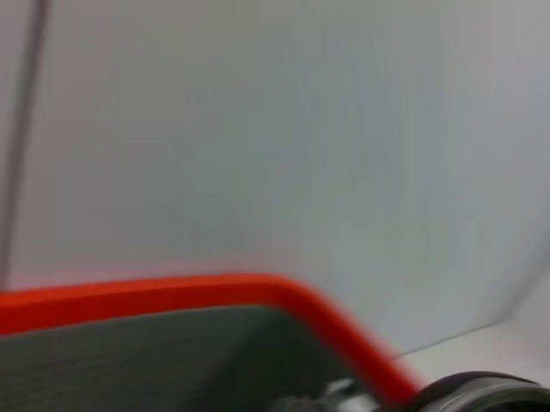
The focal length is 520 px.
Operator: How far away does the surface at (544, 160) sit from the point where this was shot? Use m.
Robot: ~0.648 meters.
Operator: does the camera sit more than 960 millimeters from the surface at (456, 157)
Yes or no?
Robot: No.
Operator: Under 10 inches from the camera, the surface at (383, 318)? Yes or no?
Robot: No.
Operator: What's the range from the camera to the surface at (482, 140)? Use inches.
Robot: ~20.4 inches.
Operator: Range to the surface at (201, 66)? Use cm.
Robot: ~27.9 centimeters.
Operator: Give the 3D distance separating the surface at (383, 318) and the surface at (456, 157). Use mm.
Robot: ~224 millimeters.
